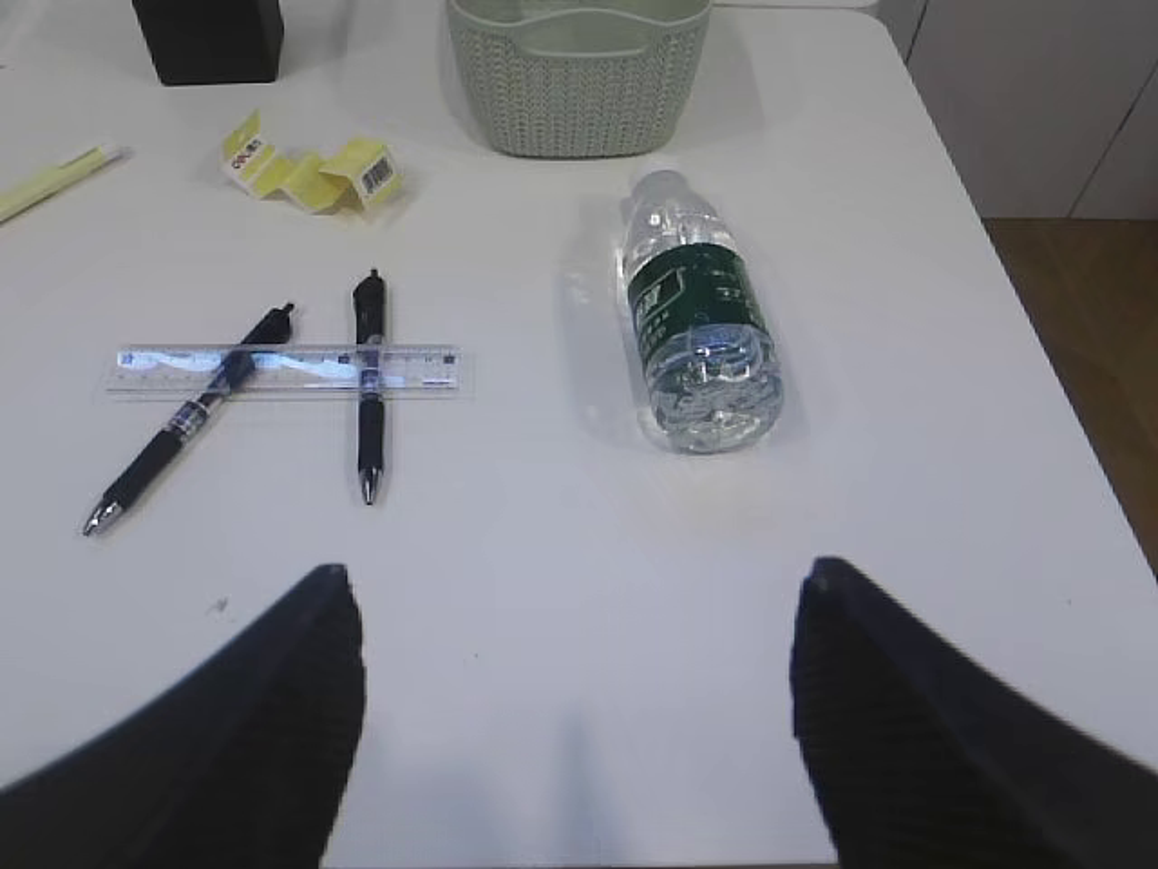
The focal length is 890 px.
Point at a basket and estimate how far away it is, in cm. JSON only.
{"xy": [579, 89], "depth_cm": 50.6}
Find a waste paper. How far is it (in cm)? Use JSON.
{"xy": [310, 167], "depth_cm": 52.0}
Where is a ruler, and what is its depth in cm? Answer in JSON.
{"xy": [281, 373], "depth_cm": 43.0}
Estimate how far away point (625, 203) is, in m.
0.533
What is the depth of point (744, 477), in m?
0.410
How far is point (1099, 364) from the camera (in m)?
1.458
